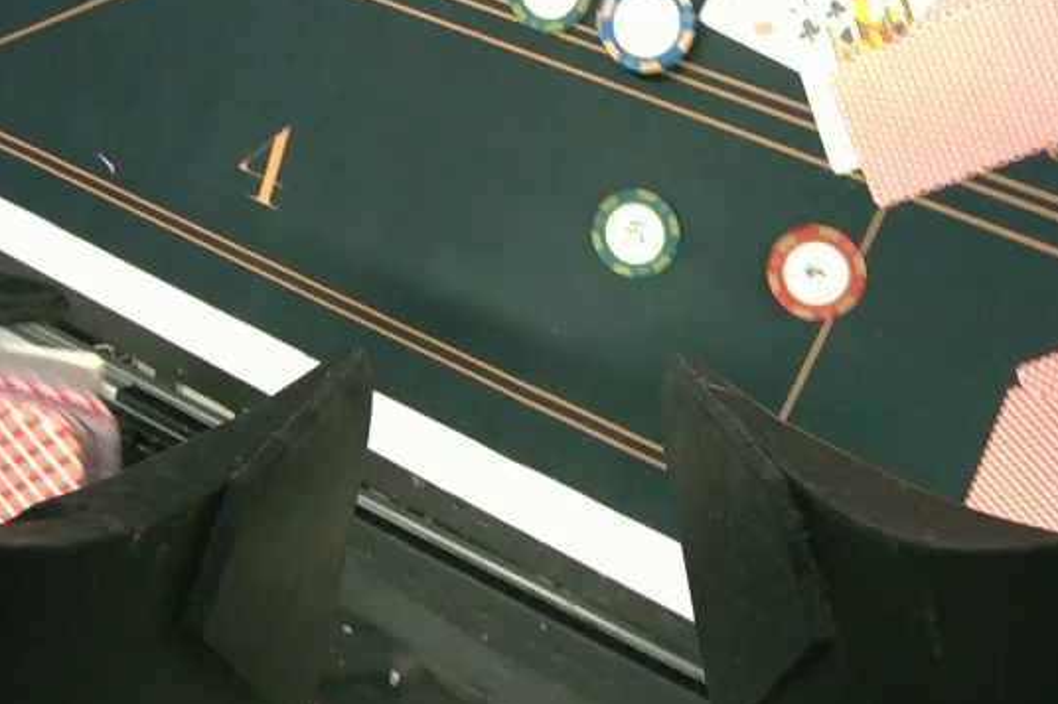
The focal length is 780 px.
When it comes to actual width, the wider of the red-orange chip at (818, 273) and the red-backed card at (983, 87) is the red-backed card.
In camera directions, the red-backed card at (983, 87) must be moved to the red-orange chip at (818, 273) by 6 centimetres to the left, 7 centimetres down and 2 centimetres forward.
